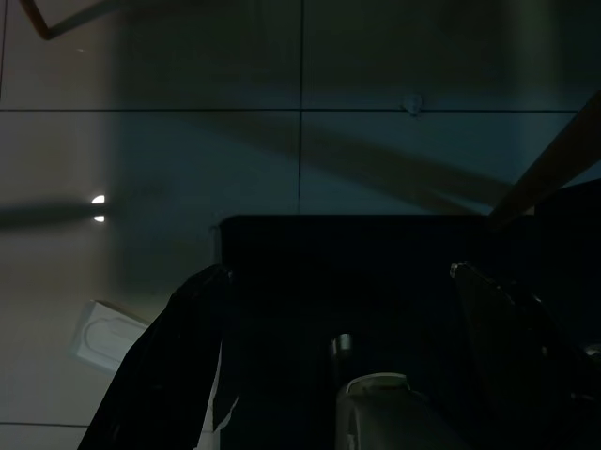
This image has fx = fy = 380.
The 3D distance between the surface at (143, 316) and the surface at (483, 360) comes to sixty-three centimetres.
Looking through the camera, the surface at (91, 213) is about sixty-five centimetres away.
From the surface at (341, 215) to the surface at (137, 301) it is thirty-seven centimetres.
